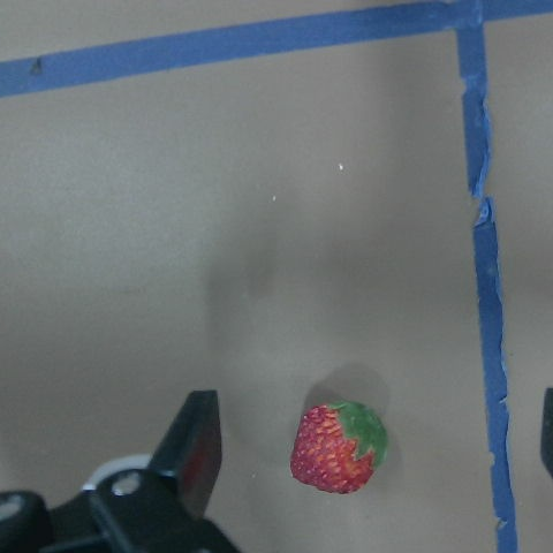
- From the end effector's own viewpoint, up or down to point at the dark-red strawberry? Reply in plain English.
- Down, toward the dark-red strawberry.
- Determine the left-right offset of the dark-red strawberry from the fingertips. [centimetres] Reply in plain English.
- Approximately 1.2 cm left.
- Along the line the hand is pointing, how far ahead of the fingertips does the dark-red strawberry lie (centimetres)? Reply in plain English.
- About 2.1 cm, forward only.
